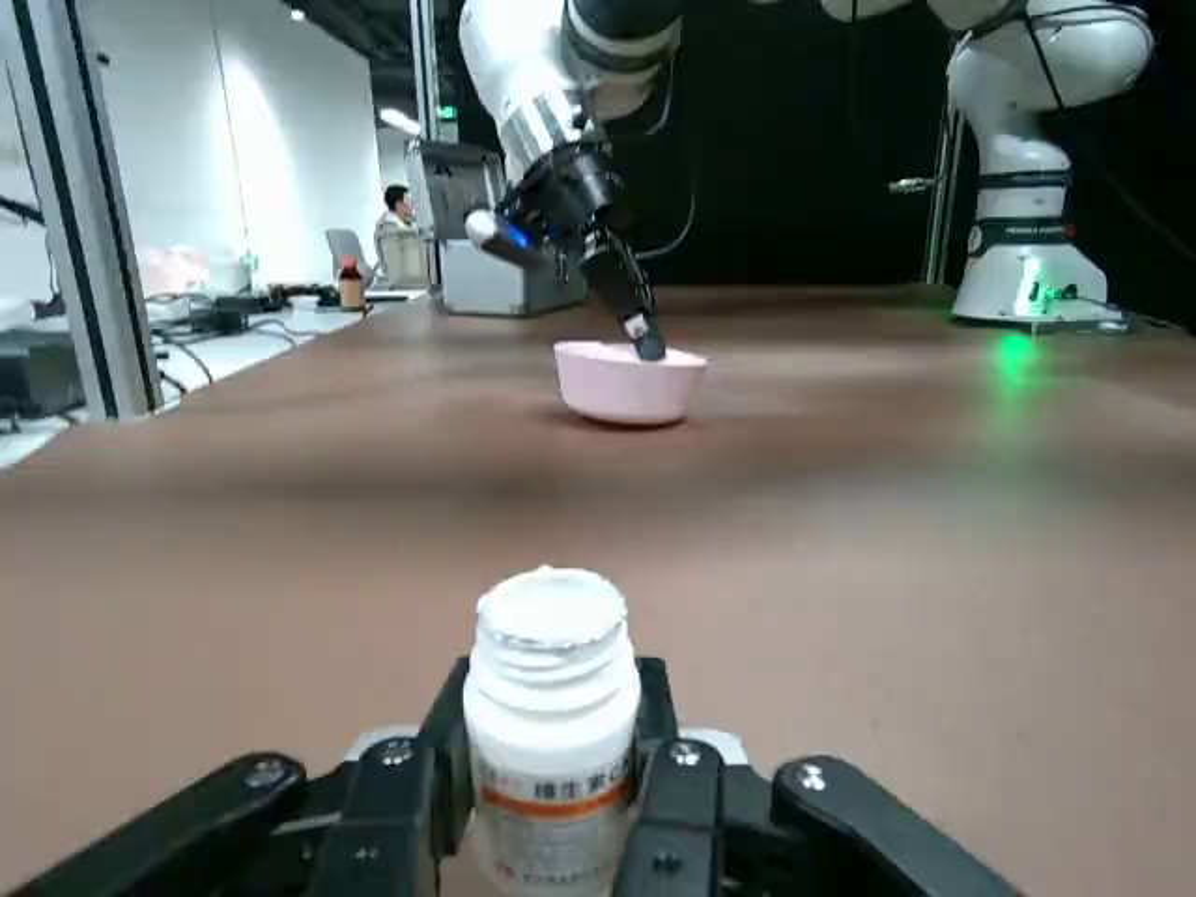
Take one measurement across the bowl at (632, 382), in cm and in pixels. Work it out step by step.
Actual size ~ 10.1 cm
Edge pixels: (560, 377), (694, 390)
Size in the image = sqrt((694 - 560)**2 + (390 - 377)**2) = 135 px
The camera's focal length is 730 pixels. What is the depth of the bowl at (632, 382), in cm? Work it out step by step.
Distance = focal length * actual size / size in the image = 730 * 10.1 / 135 = 54.6 cm
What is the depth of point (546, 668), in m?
0.122
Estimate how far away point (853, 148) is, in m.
1.627
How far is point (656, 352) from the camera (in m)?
0.573
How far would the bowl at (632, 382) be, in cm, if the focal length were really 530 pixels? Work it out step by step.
Distance = focal length * actual size / size in the image = 530 * 10.1 / 135 = 39.7 cm
